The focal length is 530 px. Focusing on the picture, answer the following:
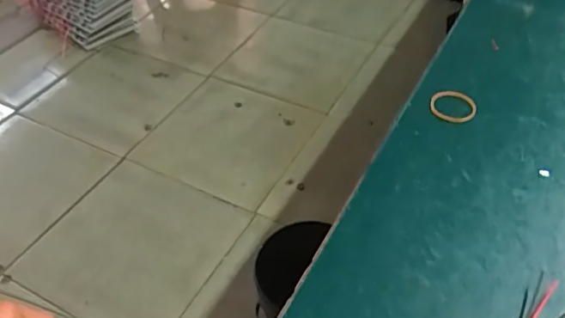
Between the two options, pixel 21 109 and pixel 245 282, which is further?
pixel 21 109

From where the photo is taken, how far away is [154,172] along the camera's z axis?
1242 millimetres

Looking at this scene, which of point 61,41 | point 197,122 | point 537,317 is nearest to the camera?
point 537,317

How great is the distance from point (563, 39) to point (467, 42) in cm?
8.5

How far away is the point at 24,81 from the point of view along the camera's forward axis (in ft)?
4.807

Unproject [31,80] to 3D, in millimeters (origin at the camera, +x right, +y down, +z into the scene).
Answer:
(-704, -220, 1475)

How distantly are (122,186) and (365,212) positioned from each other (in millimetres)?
1032

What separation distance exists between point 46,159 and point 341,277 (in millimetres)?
1346

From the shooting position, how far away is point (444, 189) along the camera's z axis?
12.96 inches

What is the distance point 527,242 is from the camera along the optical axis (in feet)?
1.020

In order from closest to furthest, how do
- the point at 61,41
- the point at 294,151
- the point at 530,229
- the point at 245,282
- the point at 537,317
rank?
1. the point at 537,317
2. the point at 530,229
3. the point at 245,282
4. the point at 294,151
5. the point at 61,41

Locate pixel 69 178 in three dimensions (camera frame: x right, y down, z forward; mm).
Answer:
(-580, 53, 1437)

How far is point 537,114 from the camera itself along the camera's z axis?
1.243ft

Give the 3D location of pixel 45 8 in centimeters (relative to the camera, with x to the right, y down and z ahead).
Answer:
(-69.4, -44.2, 154.3)

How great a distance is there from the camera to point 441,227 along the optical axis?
30.6 centimetres

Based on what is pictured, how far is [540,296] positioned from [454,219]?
0.197 feet

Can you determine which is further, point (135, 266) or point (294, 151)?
point (294, 151)

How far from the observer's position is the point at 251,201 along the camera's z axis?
119.2 centimetres

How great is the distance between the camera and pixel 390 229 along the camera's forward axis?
11.99 inches

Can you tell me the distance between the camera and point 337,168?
1207mm

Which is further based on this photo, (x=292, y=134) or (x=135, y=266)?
(x=292, y=134)

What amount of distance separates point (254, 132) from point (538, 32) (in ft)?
3.104

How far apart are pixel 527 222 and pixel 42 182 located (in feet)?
4.692
